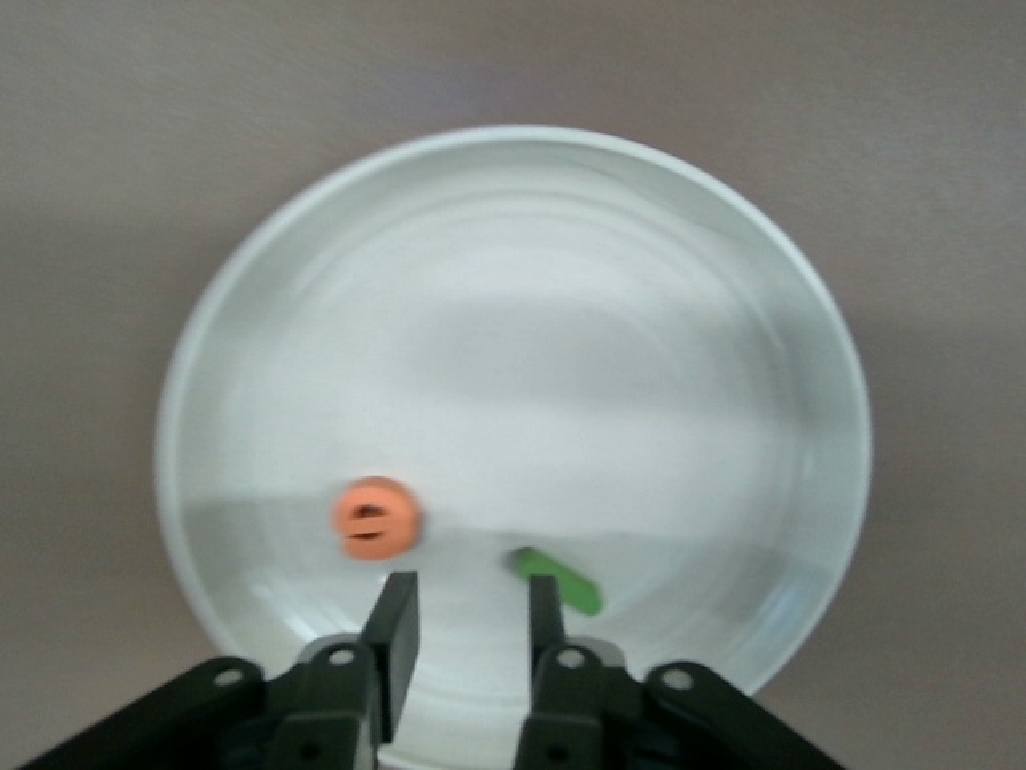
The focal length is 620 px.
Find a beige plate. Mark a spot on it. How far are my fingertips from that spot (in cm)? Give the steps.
Where the fingertips would meet: pixel (476, 613), depth ≈ 16.4 cm
Beige plate: pixel (513, 241), depth ≈ 17.4 cm
Ahead = object depth − fingertip depth = 17.4 − 16.4 = 1.0 cm
Right of the fingertips ≈ 1.0 cm
Down from the fingertips ≈ -10.1 cm
Straight-line distance = √(ahead² + right² + down²) = √(1.0² + 1.0² + (-10.1)²) = 10.2 cm
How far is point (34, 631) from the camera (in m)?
0.208
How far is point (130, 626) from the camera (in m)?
0.208
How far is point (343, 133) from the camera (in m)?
0.171
